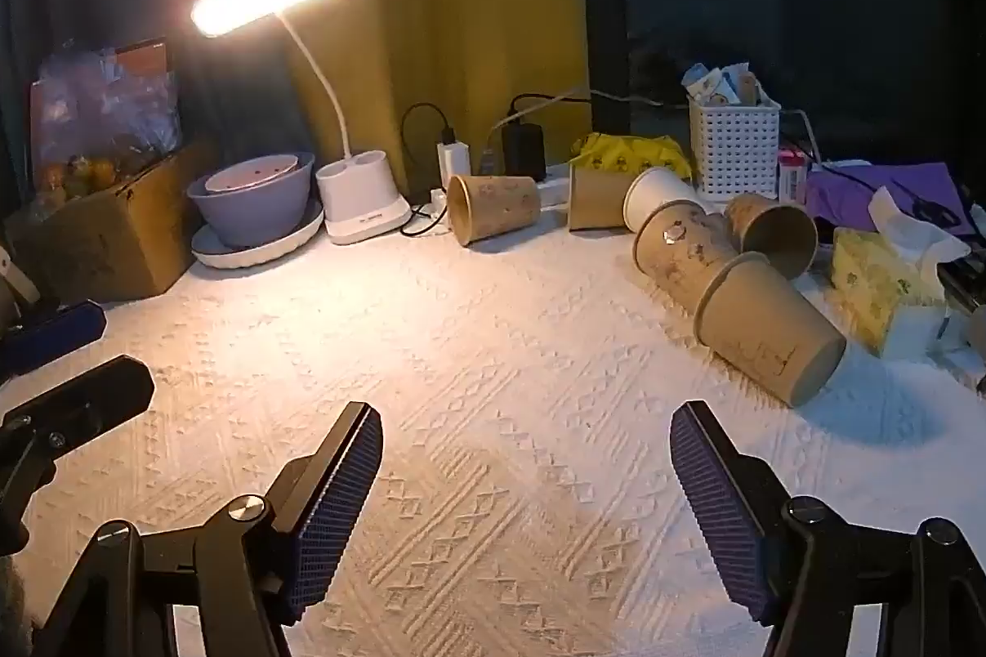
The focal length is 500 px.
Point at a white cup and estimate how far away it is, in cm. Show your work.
Location: (657, 187)
Endpoints: (623, 209), (684, 182)
Size in pixels = √((684 − 623)² + (209 − 182)²) = 67 px
True size ≈ 6.4 cm
Distance from the camera = focal length × true size ÷ size in pixels = 500 × 6.4 ÷ 67 = 47.8 cm
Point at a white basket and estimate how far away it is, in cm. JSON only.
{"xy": [734, 139], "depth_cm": 52.4}
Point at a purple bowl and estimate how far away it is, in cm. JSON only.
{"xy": [262, 213], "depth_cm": 50.3}
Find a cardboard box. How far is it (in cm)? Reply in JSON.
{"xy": [122, 243], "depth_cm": 41.9}
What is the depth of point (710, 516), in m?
0.090
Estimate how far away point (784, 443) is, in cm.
25.1
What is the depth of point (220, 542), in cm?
6.1
